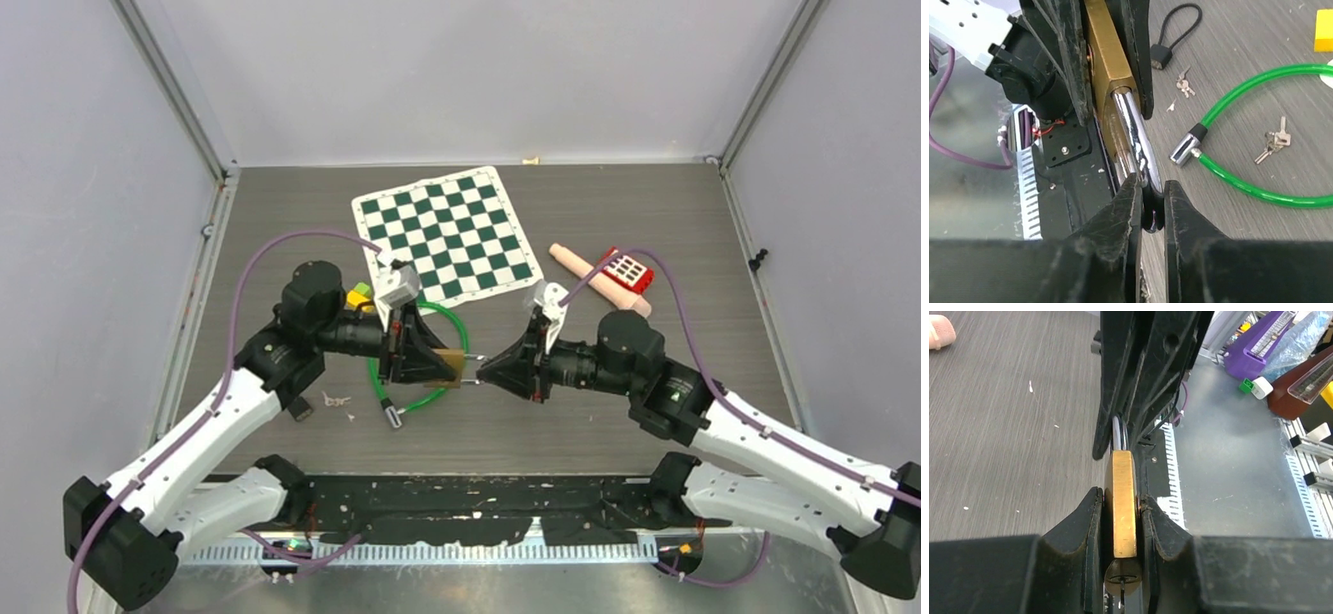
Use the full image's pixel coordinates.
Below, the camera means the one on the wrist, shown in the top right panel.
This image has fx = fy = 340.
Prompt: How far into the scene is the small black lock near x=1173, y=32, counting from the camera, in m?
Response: 0.534 m

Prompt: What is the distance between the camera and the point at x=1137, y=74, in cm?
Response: 14.0 cm

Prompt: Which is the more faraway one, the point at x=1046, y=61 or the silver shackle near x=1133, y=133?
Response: the point at x=1046, y=61

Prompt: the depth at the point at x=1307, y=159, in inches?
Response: 14.3 in

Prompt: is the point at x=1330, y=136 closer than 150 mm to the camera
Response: no

